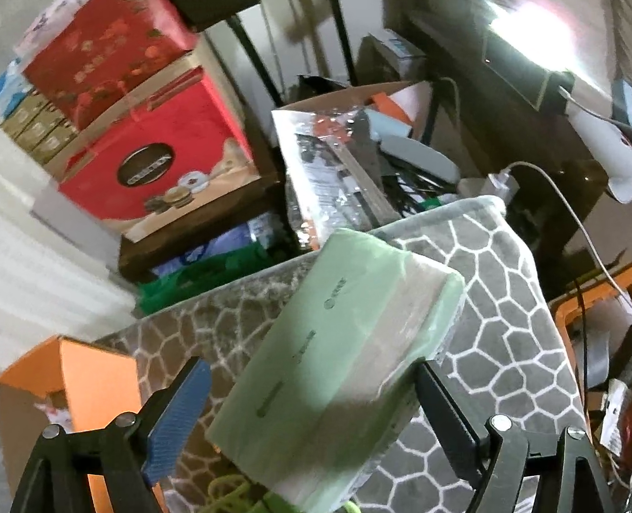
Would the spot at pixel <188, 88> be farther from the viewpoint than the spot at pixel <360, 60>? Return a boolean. False
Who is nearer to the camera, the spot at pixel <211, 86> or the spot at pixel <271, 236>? spot at pixel <211, 86>
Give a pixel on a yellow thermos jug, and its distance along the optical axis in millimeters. Not found
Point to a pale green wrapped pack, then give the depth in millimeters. <339, 369>, 113 mm
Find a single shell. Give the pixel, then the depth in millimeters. Not in frame
